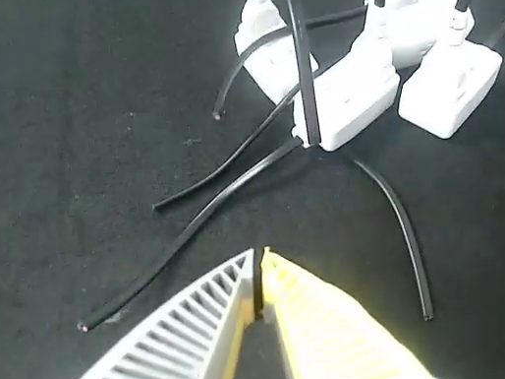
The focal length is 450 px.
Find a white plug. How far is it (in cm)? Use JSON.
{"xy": [459, 71], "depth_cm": 20.2}
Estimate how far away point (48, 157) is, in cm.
24.7
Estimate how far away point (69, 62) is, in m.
0.29
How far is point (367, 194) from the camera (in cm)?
20.6
